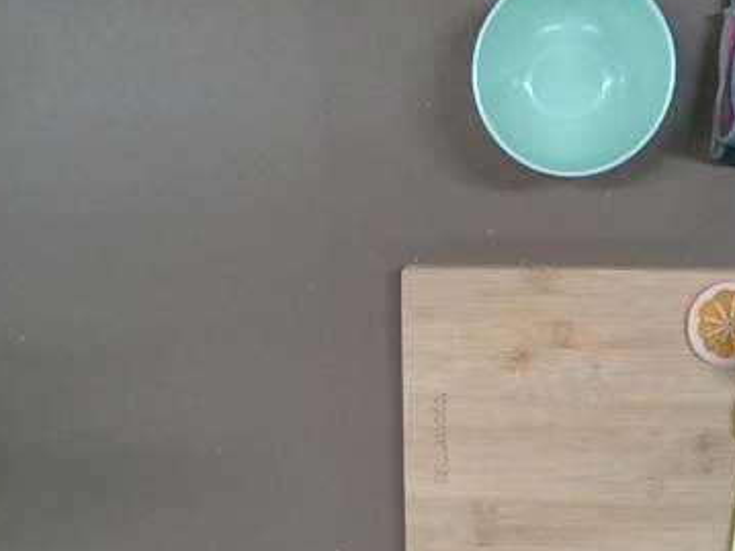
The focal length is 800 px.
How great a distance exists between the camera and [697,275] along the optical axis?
0.511 metres

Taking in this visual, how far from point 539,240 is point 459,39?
0.142m

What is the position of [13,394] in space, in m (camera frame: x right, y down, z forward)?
(-0.260, 0.089, 0.617)

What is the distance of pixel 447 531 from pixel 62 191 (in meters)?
0.363

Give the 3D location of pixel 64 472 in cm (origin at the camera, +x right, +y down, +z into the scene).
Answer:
(-22.7, 15.0, 62.0)

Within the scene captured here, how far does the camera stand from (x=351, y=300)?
566 millimetres

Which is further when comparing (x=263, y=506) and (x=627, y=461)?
(x=263, y=506)

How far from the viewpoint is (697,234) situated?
520 millimetres

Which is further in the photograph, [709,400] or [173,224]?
[173,224]

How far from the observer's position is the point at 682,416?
1.722 ft

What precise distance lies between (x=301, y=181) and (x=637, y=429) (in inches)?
11.40

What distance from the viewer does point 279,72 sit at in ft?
1.811

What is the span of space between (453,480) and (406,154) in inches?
9.10

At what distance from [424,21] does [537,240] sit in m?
0.161

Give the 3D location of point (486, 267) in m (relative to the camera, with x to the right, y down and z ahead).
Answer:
(0.081, -0.005, 0.536)

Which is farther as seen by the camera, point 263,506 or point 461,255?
point 263,506

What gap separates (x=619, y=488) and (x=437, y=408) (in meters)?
0.143

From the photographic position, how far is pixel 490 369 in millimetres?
542

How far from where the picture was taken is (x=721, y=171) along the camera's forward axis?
20.18 inches

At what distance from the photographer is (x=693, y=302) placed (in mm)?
513

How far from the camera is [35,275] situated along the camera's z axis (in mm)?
600
